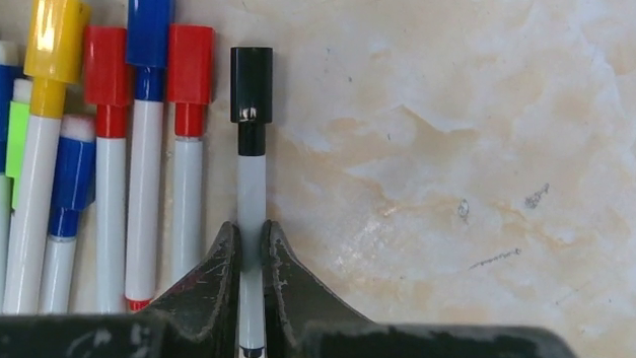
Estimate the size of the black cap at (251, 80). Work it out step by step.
Real size ≈ 2.2 cm
Edge pixels: (251, 47), (251, 122)
Size in pixels = 122 - 47 = 75 px
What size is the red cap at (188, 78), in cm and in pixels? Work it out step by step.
Real size ≈ 3.3 cm
Edge pixels: (185, 136), (192, 26)
Size in pixels = sqrt((192 - 185)^2 + (136 - 26)^2) = 110 px
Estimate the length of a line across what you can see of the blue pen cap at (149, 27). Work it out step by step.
Real size ≈ 1.2 cm
Edge pixels: (127, 26), (168, 28)
Size in pixels = sqrt((168 - 127)^2 + (28 - 26)^2) = 41 px
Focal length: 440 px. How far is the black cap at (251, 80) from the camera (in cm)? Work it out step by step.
Depth = focal length * real size / size in pixels = 440 * 2.2 / 75 = 12.9 cm
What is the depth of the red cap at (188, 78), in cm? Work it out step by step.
Depth = focal length * real size / size in pixels = 440 * 3.3 / 110 = 13.2 cm
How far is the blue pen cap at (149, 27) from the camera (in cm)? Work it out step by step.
Depth = focal length * real size / size in pixels = 440 * 1.2 / 41 = 12.9 cm
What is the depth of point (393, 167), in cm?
14.8
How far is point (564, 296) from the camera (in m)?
0.155
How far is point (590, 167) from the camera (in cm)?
14.8
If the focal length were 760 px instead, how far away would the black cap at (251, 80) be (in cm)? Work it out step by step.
Depth = focal length * real size / size in pixels = 760 * 2.2 / 75 = 22.3 cm
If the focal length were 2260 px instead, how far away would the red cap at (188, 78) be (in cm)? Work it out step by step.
Depth = focal length * real size / size in pixels = 2260 * 3.3 / 110 = 67.8 cm
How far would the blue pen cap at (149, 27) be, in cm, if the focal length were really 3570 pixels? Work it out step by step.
Depth = focal length * real size / size in pixels = 3570 * 1.2 / 41 = 104.5 cm
